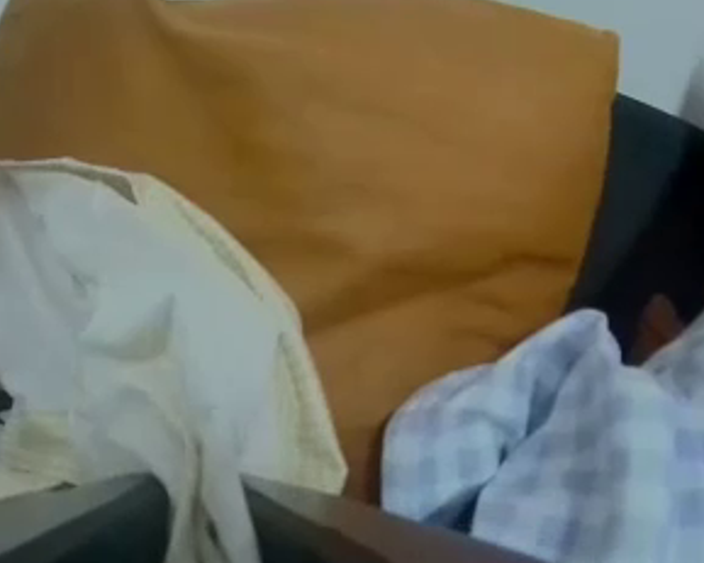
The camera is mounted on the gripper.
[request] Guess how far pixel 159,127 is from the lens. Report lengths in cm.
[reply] 17.6
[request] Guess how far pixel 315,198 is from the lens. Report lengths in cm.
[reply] 17.6
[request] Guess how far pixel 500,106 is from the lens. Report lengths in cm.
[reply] 19.5
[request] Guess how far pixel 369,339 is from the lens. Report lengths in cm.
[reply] 19.0
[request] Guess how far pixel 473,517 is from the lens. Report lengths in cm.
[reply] 13.1
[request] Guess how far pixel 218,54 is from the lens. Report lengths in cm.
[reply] 17.1
